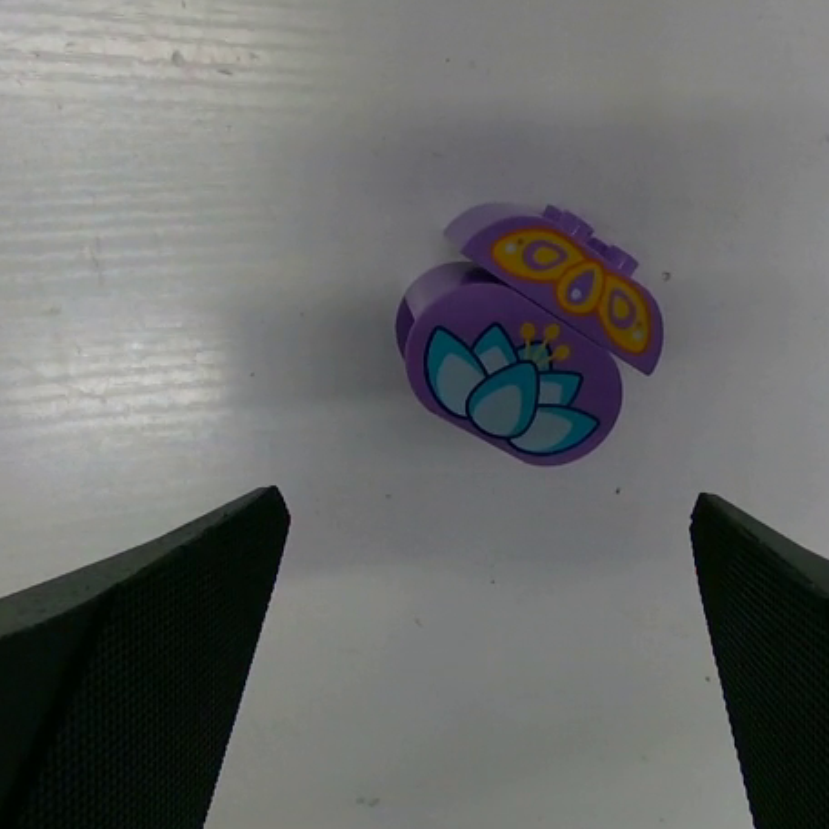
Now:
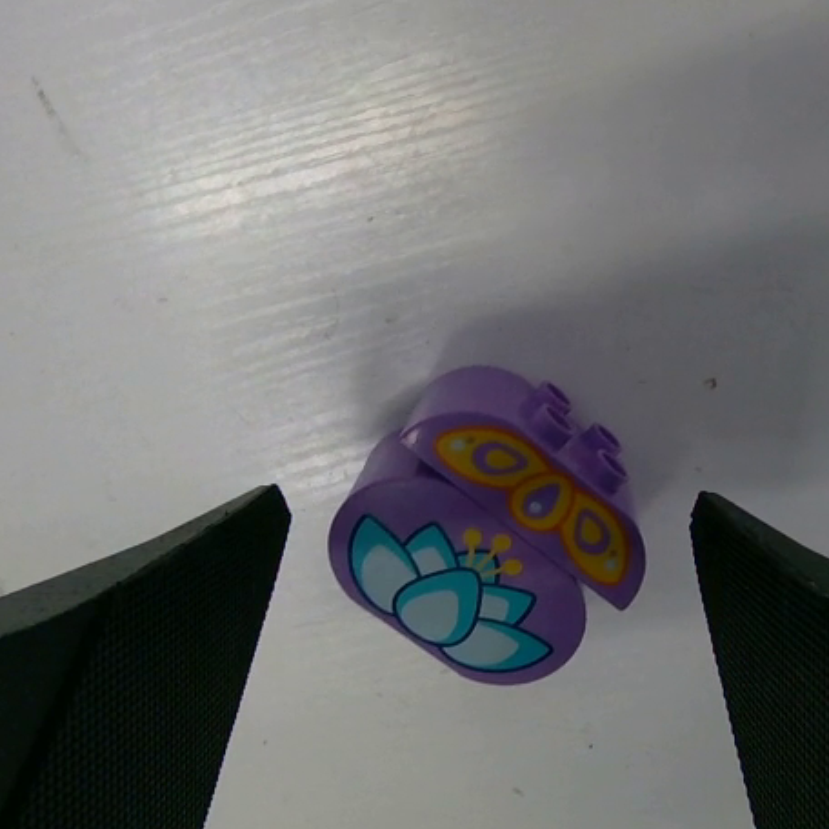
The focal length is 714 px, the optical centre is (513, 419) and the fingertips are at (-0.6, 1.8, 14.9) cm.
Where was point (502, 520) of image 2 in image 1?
[551, 311]
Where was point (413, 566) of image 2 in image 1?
[481, 367]
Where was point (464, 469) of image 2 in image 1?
[517, 269]
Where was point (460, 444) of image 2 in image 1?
[512, 247]
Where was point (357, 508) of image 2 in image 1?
[429, 321]
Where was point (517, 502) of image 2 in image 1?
[561, 292]
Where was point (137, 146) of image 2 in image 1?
out of view
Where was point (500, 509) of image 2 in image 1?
[549, 301]
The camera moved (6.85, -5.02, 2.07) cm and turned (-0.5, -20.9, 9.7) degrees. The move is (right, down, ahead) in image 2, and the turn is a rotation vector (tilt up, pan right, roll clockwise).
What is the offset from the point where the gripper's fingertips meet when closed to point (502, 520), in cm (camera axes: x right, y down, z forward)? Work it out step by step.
In image 1: (551, 311)
Lens distortion: small
Without the rotation = (551, 311) rotated by (0.5, 20.9, -9.7) degrees = (807, 266)
Parallax in x = 807 - 502 = 305 px
Pixels from centre = 807 - 513 = 294 px
Depth = (focal length · move right - pixels from centre · move ahead) / parallax = (714 · 6.85 - 294 · 2.07) / 305 = (4890.9 - 608.58) / 305 = 4282.32 / 305 = 14.0 cm
Right of the camera = (x - centre x) · depth / focal length = (502 - 513) · 14.0 / 714 = -0.2 cm
Down from the camera = (y - centre y) · depth / focal length = (520 - 419) · 14.0 / 714 = 2.0 cm
From the fingertips = (right, down, depth) - fingertips = (-0.2, 2.0, 14.0) - (-0.6, 1.8, 14.9) = (0.4, 0.2, -0.9) cm
Is that point where the fingertips would close? yes
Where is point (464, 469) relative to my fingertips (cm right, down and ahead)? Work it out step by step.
In image 1: (517, 269)
Lens distortion: small
Without the rotation = (517, 269) rotated by (0.5, 20.9, -9.7) degrees = (760, 231)
Parallax in x = 760 - 464 = 296 px
Pixels from centre = 760 - 513 = 247 px
Depth = (focal length · move right - pixels from centre · move ahead) / parallax = (714 · 6.85 - 247 · 2.07) / 296 = (4890.9 - 511.29) / 296 = 4379.61 / 296 = 14.8 cm
Right of the camera = (x - centre x) · depth / focal length = (464 - 513) · 14.8 / 714 = -1.0 cm
Down from the camera = (y - centre y) · depth / focal length = (469 - 419) · 14.8 / 714 = 1.0 cm
From the fingertips = (right, down, depth) - fingertips = (-1.0, 1.0, 14.8) - (-0.6, 1.8, 14.9) = (-0.4, -0.8, -0.1) cm
Is that point where the fingertips would close? yes
